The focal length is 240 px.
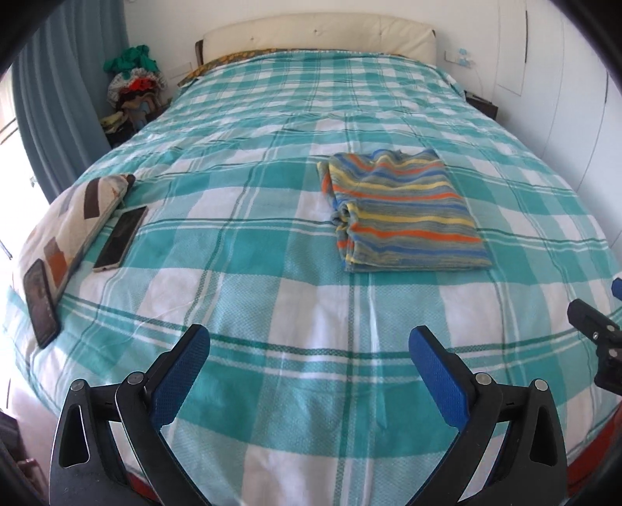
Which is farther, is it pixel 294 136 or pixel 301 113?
pixel 301 113

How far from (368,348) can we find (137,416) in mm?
192

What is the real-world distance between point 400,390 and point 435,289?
0.376 feet

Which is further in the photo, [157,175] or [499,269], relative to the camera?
[157,175]

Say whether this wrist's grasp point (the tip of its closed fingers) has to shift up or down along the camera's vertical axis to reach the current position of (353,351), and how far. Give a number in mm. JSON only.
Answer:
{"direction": "down", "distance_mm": 48}

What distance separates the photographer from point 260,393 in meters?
0.18

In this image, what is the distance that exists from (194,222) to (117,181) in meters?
0.28

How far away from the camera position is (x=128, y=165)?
557mm

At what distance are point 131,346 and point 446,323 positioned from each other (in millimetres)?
337

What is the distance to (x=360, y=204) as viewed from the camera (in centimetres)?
27.9

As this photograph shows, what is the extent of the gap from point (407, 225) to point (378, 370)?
169 millimetres

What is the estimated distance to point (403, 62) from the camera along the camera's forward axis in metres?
1.02

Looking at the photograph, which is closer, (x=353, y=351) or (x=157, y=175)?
(x=353, y=351)

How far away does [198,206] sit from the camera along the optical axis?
1.153ft

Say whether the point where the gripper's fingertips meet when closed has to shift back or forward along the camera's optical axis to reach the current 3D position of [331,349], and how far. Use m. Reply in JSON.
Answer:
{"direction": "forward", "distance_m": 0.073}

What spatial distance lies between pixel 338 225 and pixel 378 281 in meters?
0.09

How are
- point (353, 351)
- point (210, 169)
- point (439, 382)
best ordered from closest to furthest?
point (439, 382) < point (353, 351) < point (210, 169)

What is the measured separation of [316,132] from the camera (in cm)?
51.5

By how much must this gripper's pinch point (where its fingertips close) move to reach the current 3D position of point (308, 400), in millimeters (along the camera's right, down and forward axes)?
(1, 83, 43)

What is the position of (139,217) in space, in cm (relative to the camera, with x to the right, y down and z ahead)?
(-31.6, -7.6, 36.8)

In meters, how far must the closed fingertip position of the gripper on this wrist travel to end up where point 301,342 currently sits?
0.09

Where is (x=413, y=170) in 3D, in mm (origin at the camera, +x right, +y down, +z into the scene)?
(172, -142, 343)

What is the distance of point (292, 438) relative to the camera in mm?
150

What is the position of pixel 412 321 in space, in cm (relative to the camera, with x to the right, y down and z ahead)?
(10.1, 6.1, 21.1)

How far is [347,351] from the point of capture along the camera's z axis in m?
0.20

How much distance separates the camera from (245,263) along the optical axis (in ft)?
0.89

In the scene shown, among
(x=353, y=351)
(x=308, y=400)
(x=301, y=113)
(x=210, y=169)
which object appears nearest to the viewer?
(x=308, y=400)
